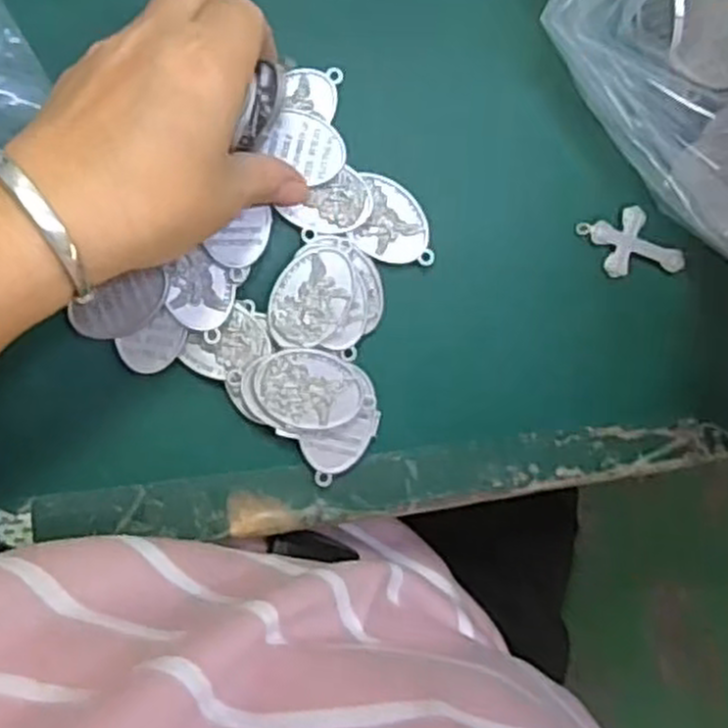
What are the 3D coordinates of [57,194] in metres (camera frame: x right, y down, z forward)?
(-0.086, -0.047, 0.205)

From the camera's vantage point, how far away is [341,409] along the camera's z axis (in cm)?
30.8

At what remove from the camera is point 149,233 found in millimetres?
224

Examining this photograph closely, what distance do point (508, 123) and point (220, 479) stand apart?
18.4 cm

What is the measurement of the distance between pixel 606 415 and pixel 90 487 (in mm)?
210

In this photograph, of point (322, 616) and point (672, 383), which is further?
point (672, 383)

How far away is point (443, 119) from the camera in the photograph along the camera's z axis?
32.1 cm

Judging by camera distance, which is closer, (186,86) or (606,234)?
(186,86)

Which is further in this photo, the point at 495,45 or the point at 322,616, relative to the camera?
the point at 495,45

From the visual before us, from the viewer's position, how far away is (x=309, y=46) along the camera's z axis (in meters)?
0.31

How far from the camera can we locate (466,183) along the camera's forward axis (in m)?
0.33

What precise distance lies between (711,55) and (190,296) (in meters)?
0.22

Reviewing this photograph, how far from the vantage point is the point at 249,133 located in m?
0.28

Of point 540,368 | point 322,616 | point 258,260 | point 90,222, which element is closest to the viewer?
point 90,222

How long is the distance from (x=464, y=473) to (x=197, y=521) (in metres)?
0.11

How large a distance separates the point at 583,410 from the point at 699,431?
4.8 centimetres

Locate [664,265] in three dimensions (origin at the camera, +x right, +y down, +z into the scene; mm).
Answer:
(121, -43, 343)

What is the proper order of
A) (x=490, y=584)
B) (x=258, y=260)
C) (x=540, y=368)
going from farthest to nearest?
(x=490, y=584) > (x=540, y=368) > (x=258, y=260)

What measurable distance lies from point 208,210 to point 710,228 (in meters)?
0.20

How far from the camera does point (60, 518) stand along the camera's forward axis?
301 mm

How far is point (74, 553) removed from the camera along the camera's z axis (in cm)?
24.2

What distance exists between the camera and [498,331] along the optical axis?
33.6 centimetres

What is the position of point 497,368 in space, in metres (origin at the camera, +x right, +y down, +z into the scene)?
(0.052, 0.000, 0.336)
